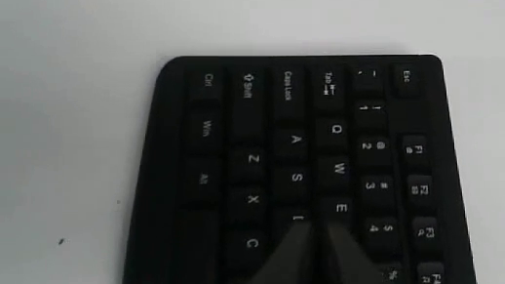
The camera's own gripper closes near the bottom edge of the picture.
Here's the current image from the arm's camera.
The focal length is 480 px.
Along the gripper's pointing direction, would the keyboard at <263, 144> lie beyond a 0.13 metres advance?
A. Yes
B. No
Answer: B.
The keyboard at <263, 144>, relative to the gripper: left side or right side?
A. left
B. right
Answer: A.
